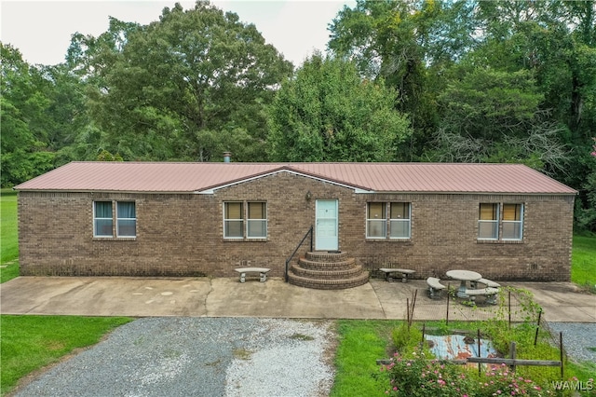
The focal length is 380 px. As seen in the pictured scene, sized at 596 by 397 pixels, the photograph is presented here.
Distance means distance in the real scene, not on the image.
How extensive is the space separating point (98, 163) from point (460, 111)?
21503 millimetres

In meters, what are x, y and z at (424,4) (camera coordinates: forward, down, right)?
(32.81, -16.74, 10.88)

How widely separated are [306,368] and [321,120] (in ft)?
57.6

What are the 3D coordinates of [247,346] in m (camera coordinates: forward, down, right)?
(7.84, 3.04, -1.05)

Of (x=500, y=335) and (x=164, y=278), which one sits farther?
(x=164, y=278)

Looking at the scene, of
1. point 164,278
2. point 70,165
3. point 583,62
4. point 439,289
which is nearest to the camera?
point 439,289

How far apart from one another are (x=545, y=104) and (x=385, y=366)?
27.2m

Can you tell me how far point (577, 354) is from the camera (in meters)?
7.61

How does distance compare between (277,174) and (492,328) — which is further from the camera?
(277,174)

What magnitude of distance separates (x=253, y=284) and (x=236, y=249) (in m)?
1.63

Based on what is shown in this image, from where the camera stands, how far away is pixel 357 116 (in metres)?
22.4

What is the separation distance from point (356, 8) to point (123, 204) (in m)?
33.9

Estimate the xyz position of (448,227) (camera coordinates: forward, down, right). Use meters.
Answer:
(13.32, 1.03, 5.26)

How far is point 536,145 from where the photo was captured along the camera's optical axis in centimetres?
2317

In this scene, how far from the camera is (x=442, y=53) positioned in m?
31.8

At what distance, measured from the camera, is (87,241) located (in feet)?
43.8

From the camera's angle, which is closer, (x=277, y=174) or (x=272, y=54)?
(x=277, y=174)

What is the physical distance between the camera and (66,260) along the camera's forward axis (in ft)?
43.6

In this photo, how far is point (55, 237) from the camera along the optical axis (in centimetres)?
1327

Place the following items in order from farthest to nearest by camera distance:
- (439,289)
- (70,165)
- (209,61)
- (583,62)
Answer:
(209,61) > (583,62) > (70,165) > (439,289)

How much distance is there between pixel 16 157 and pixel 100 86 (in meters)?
13.5

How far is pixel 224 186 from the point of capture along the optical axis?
13.3 metres

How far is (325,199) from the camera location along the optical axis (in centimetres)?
1347
